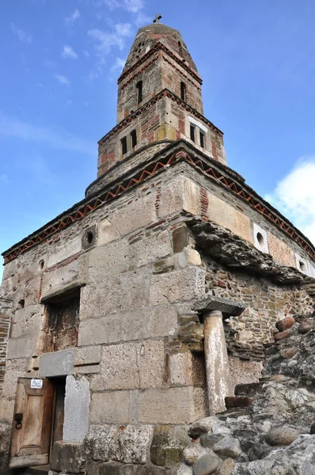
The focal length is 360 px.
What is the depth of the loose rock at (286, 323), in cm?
531.6
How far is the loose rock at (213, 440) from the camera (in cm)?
333.4
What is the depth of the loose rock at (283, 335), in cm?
496.1
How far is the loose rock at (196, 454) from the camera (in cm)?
339.6
